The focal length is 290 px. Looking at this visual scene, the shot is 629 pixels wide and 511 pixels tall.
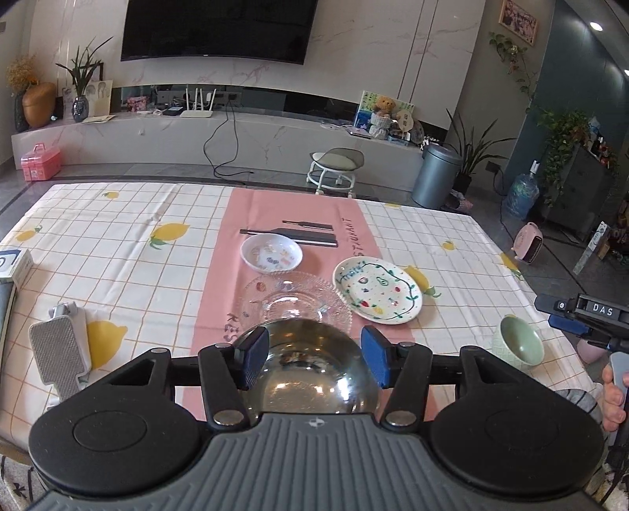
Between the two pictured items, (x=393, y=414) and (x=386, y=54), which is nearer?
(x=393, y=414)

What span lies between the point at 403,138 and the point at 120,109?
6.499ft

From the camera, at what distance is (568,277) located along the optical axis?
1.583m

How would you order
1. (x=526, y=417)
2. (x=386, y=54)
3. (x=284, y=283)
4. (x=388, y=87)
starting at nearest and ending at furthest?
1. (x=526, y=417)
2. (x=284, y=283)
3. (x=386, y=54)
4. (x=388, y=87)

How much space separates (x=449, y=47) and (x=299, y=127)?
126.7 centimetres

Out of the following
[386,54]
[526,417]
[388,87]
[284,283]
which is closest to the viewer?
[526,417]

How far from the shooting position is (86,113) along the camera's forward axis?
1.321 meters

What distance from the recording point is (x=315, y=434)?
2.16 inches

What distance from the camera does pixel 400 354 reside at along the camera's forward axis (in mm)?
101

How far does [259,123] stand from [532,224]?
5.885 ft

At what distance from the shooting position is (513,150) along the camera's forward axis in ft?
6.640

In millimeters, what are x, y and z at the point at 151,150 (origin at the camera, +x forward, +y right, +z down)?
(1499, -1003, -685)

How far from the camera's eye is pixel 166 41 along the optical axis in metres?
1.210

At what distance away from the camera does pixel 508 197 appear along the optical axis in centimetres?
223.3

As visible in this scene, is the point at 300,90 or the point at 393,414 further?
the point at 300,90

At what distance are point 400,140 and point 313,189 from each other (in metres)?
0.725

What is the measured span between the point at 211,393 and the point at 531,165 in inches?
119.58

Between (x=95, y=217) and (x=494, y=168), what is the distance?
273.1 cm

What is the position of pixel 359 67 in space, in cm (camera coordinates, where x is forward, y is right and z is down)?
(157.6, 28.3, -125.6)

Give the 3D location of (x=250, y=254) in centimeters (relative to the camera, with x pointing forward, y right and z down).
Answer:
(44.6, -10.1, -1.2)

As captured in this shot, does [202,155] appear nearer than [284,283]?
No

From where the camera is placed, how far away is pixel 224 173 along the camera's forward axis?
1594 mm

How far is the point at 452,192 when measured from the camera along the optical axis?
187.3cm
